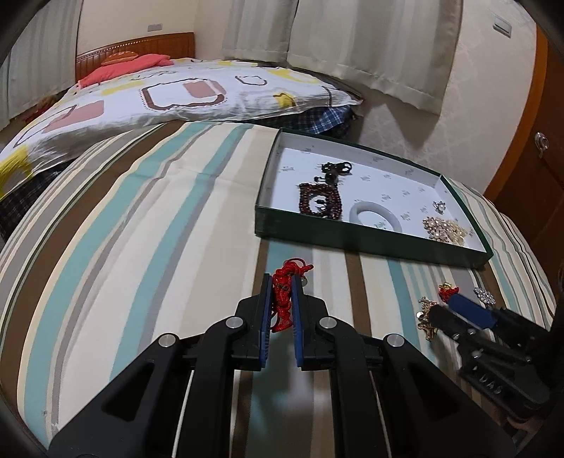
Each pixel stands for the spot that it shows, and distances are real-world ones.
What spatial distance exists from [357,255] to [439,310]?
0.324 ft

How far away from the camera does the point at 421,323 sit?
15.6 centimetres

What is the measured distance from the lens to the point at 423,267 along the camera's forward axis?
0.680 feet

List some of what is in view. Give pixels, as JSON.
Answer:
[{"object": "red cord ornament", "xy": [284, 299]}]

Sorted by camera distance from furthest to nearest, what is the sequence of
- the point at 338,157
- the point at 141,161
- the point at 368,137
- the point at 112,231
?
1. the point at 368,137
2. the point at 338,157
3. the point at 141,161
4. the point at 112,231

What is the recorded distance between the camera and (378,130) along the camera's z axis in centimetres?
90.0

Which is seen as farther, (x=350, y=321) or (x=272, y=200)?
(x=272, y=200)

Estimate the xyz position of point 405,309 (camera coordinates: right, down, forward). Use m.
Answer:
(0.115, 0.076, 0.167)

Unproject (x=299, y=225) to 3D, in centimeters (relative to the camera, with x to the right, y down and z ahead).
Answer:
(1.6, -0.2, 18.9)

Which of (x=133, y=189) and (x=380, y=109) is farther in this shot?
(x=380, y=109)

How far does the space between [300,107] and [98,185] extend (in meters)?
0.695

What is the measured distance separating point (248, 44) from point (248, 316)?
1.566 meters

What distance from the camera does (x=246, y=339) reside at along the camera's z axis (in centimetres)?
6.7

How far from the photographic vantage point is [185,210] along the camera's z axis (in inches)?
8.34

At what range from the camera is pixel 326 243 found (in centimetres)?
20.3

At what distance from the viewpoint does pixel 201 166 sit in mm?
272

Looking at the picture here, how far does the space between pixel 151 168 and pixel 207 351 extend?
0.283 m

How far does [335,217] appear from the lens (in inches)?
9.05
